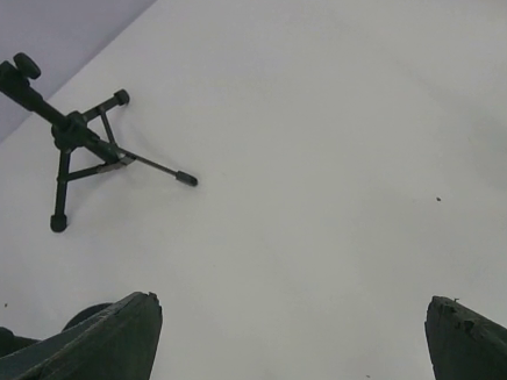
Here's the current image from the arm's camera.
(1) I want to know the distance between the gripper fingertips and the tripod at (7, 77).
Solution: 13.9 in
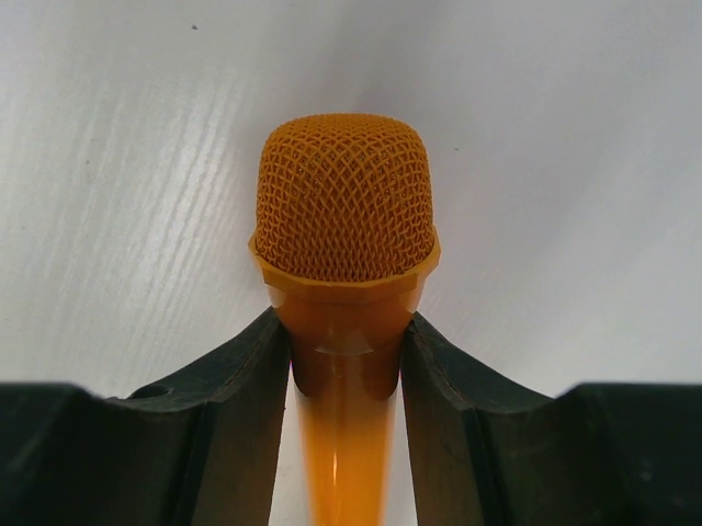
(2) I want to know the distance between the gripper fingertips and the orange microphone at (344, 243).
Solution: 2.3 in
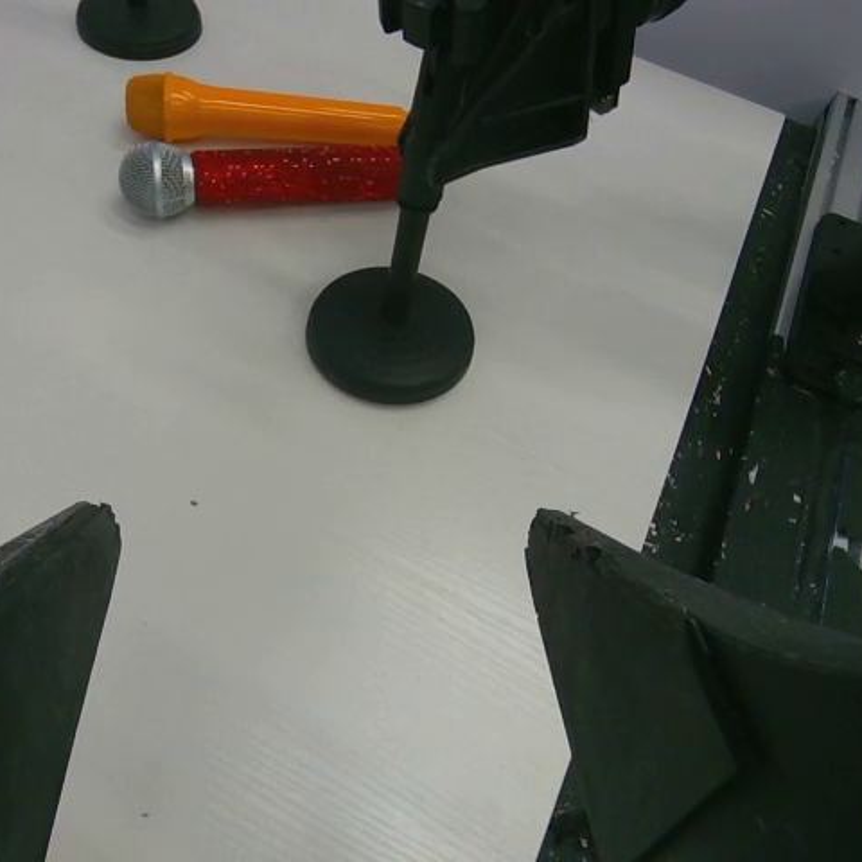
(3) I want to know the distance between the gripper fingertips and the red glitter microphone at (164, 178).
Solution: 15.3 in
